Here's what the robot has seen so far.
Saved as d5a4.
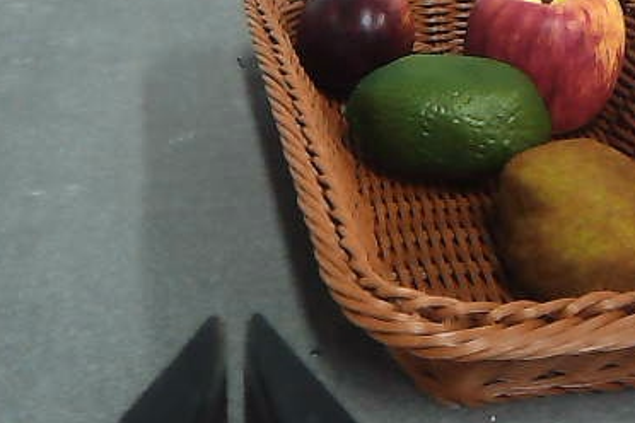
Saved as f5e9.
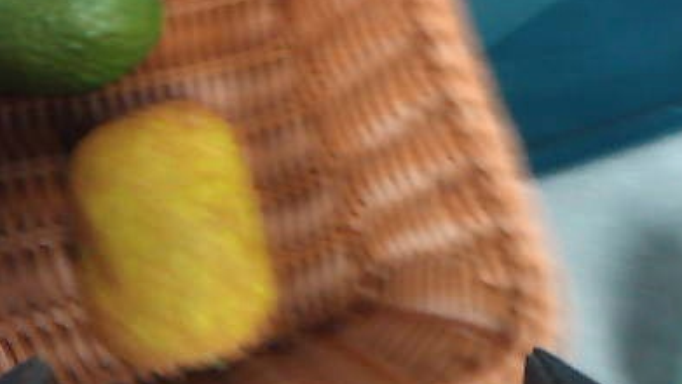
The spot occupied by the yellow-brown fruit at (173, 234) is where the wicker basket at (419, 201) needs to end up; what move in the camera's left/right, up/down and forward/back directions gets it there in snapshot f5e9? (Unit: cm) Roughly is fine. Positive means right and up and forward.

[-7, -1, -4]

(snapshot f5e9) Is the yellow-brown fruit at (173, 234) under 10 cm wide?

yes

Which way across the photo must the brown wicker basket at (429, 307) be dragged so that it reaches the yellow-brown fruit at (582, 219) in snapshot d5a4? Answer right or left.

right

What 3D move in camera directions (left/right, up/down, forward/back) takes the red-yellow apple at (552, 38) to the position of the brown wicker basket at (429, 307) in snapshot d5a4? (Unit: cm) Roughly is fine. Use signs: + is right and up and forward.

[-8, -9, -13]

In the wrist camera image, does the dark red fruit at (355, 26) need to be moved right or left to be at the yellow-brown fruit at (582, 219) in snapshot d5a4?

right

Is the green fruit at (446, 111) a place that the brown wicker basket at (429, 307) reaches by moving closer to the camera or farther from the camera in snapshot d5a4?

farther

